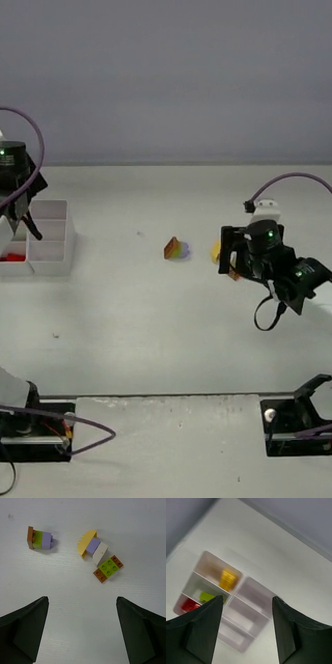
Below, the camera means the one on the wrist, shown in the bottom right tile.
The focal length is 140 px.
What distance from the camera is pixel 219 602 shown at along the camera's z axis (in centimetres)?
13.3

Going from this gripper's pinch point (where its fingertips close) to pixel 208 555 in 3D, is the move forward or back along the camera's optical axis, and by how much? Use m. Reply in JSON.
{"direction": "forward", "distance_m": 0.135}

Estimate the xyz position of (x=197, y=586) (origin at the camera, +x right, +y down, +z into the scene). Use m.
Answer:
(-0.140, 0.015, 0.369)

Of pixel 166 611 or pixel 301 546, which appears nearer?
pixel 166 611

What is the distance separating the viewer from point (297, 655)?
0.067 m

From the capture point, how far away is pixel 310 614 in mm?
418

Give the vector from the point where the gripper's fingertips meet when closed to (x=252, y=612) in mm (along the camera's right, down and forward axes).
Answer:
(13, 70, 239)

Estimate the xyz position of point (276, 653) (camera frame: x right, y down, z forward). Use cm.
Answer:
(7.9, 20.8, 37.9)

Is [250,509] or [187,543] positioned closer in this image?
[187,543]

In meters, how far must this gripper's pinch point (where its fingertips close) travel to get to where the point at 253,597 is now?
0.248

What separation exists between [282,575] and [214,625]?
348mm

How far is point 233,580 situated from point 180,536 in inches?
9.98

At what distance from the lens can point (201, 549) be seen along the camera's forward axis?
0.404 meters

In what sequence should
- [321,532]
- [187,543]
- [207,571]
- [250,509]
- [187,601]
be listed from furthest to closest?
[250,509] → [321,532] → [187,543] → [207,571] → [187,601]

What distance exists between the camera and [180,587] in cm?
37.4

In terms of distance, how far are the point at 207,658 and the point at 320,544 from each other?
20.16 inches

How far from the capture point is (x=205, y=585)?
380 mm

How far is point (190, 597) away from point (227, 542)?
194 mm

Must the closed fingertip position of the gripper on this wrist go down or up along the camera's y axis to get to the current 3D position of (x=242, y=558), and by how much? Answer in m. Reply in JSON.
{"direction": "up", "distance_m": 0.090}

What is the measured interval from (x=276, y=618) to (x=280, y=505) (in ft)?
1.391

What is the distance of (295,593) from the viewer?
425 millimetres

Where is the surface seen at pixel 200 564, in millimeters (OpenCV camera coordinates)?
(-104, -34, 290)

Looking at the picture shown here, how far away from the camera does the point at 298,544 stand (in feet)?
1.520

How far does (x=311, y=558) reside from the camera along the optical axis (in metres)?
0.460

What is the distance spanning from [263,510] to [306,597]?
33.3cm

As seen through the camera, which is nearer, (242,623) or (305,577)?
(242,623)

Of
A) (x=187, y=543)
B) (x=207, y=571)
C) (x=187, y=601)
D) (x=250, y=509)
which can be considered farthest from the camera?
(x=250, y=509)
